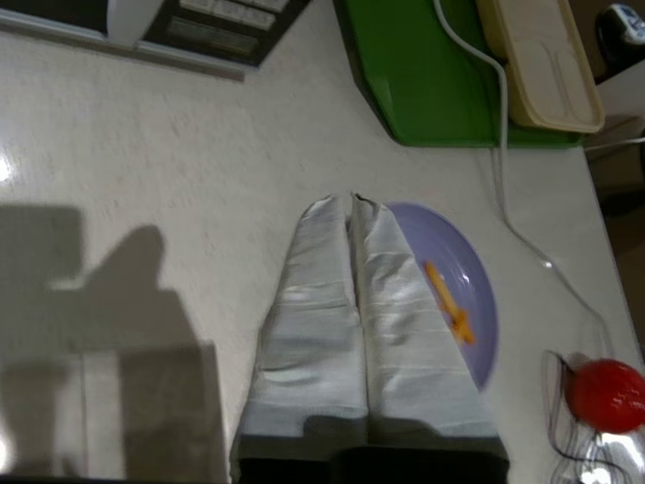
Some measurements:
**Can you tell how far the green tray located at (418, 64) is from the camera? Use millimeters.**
554 millimeters

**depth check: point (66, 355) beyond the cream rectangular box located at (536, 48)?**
No

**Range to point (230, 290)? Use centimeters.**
36.9 centimeters

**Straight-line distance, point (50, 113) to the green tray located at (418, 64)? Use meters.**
0.388 meters

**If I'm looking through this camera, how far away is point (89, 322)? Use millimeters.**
310 millimeters

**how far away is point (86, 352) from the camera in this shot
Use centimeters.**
30.5 centimeters

